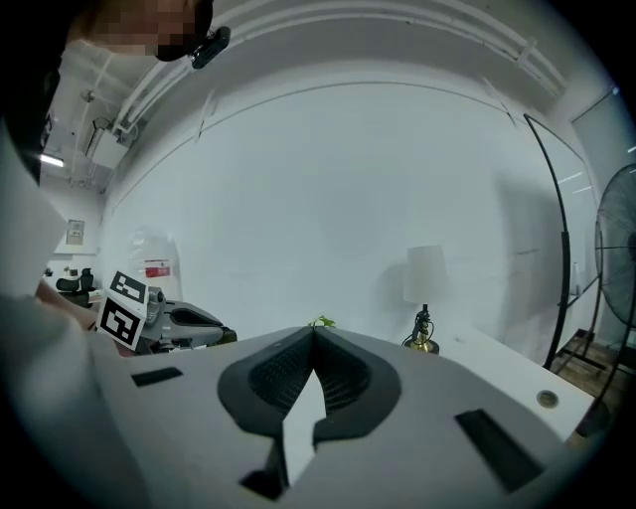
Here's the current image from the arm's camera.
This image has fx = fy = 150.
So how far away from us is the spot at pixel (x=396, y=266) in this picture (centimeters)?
Depth: 56.3 centimeters.
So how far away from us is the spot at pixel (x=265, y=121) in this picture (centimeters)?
Depth: 72.6 centimeters.
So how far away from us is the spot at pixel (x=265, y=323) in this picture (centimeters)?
Depth: 65.6 centimeters.
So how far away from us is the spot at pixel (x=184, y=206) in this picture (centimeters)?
Depth: 81.4 centimeters.
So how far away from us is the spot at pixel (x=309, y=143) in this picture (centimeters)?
Depth: 66.1 centimeters.
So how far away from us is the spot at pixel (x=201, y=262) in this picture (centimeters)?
Depth: 75.3 centimeters.
